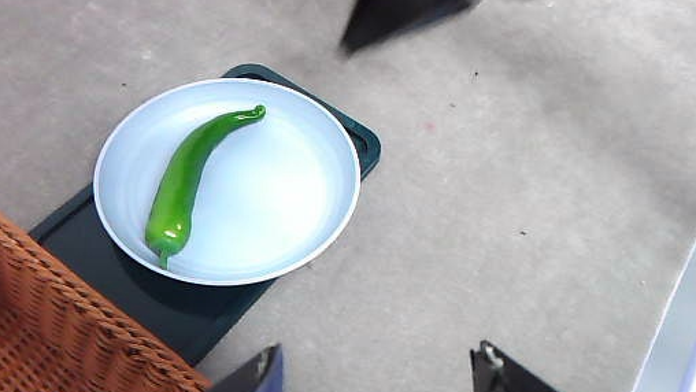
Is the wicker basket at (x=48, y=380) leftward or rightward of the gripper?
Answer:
left
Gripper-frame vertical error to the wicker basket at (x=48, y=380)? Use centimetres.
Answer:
down: 15.5 cm
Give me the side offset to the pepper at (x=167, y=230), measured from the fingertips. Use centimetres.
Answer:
left: 15.4 cm
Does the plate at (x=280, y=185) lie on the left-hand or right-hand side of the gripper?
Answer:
left
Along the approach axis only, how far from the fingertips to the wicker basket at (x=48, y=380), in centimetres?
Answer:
23.0 cm
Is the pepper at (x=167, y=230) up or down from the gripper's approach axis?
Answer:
down
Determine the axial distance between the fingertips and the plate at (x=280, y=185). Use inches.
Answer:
14.9 in
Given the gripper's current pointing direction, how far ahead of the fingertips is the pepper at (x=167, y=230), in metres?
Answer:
0.310 m
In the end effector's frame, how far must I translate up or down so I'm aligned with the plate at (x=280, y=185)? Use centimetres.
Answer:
down: 6.7 cm
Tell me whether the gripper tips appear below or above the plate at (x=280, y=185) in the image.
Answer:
below
